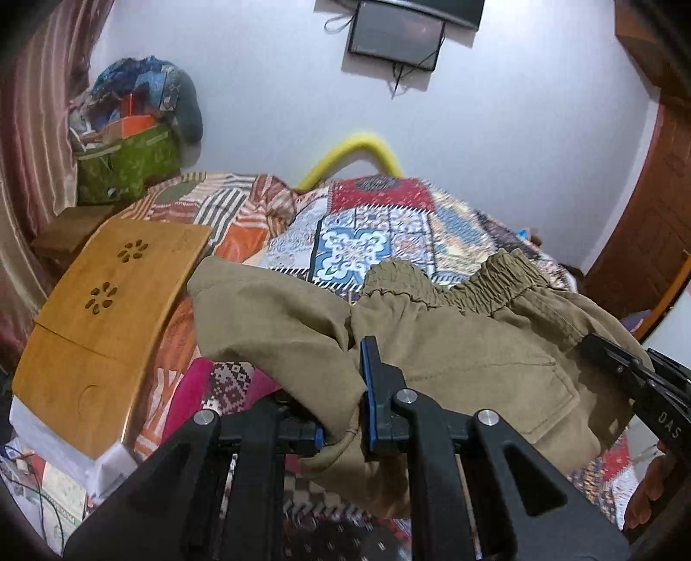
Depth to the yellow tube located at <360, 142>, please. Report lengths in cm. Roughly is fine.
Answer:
about 116 cm
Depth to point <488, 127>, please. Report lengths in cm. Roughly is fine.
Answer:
about 108 cm
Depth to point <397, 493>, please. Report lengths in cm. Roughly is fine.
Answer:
about 7 cm
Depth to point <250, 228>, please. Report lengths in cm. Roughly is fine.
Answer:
about 66 cm
